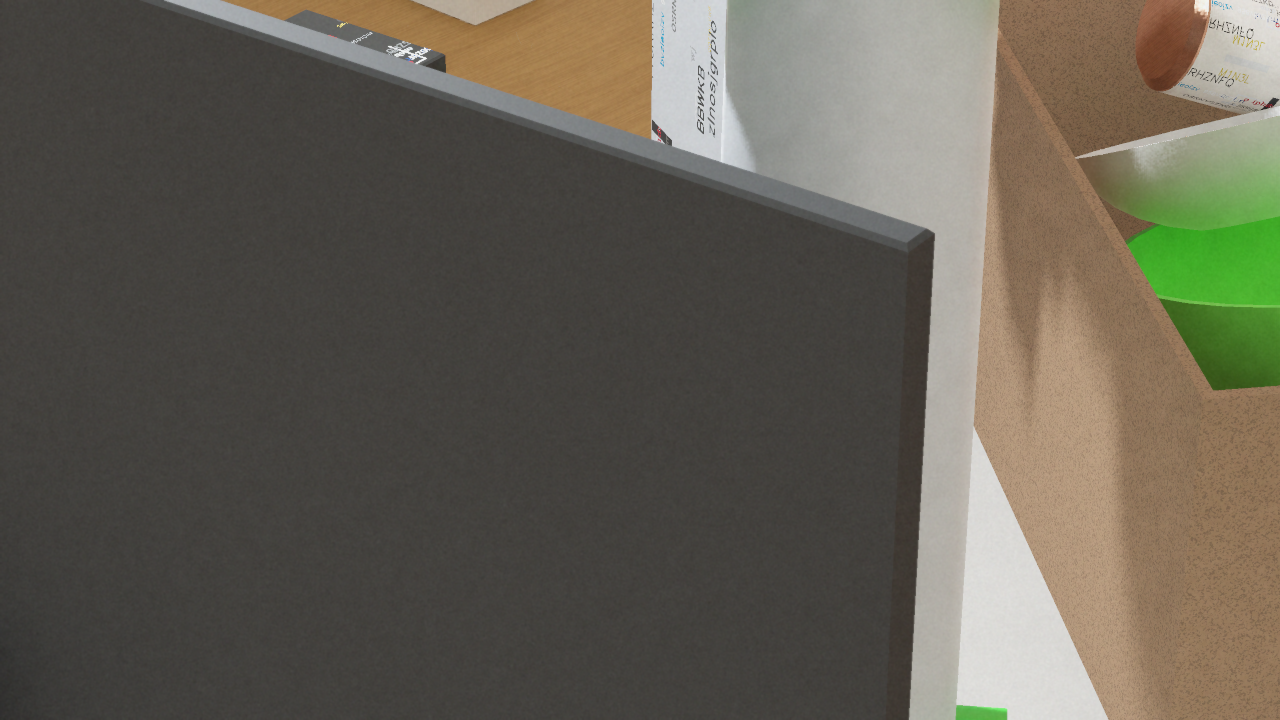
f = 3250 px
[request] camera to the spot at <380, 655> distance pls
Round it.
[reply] approx. 0.63 m
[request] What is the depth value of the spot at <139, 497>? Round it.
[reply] approx. 0.65 m
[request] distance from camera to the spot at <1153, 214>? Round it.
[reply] approx. 1.22 m
